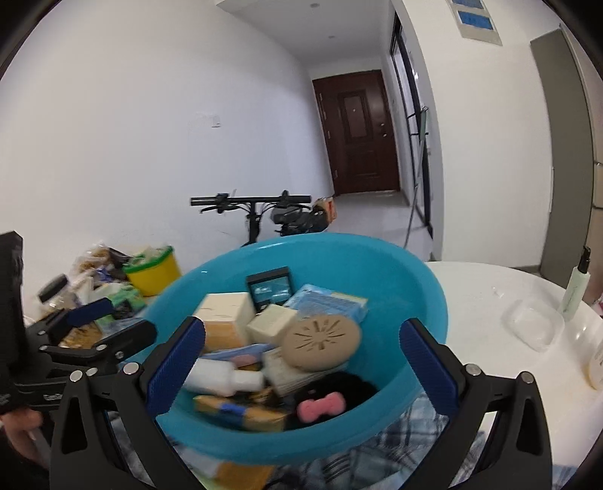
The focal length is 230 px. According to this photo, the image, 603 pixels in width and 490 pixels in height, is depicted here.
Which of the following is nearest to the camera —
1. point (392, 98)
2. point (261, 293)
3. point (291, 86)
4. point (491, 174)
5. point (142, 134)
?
point (261, 293)

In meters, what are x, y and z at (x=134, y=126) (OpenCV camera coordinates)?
(-0.680, -0.515, 0.663)

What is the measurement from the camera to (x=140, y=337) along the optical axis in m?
0.120

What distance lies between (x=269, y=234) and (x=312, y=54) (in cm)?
291.4

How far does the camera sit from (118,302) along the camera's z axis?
38.1 cm

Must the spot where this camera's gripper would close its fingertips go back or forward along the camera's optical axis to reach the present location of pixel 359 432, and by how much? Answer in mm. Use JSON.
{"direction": "back", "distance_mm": 34}

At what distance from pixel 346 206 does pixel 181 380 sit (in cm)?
361.5

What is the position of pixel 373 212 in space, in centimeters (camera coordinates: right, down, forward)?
(101.8, -55.5, 307.5)

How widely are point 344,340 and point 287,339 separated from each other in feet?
0.193

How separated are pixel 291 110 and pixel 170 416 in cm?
279.1

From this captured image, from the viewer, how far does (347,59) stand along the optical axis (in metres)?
2.826

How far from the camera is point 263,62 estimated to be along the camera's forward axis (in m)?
1.644

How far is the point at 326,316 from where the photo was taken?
0.800ft

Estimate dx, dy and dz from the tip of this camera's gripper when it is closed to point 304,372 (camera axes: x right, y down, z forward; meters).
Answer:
(0.003, 0.070, 0.057)

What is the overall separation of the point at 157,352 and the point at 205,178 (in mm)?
1225

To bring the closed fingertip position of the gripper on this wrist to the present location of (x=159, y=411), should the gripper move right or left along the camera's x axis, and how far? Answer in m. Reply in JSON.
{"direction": "left", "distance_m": 0.050}

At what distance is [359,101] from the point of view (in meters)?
3.209

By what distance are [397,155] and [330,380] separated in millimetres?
4041

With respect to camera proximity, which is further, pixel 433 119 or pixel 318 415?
pixel 433 119

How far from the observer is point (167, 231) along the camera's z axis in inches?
35.17

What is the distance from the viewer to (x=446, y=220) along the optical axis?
1.241 metres

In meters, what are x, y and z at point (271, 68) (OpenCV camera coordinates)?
(-0.298, -1.881, 1.805)

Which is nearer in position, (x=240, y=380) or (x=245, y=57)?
(x=240, y=380)

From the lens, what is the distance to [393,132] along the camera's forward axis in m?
3.283

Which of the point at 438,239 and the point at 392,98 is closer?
the point at 438,239

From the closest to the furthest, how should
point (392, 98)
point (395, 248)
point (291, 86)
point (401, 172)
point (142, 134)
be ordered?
1. point (395, 248)
2. point (142, 134)
3. point (291, 86)
4. point (392, 98)
5. point (401, 172)

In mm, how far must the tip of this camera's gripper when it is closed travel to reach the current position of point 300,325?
120
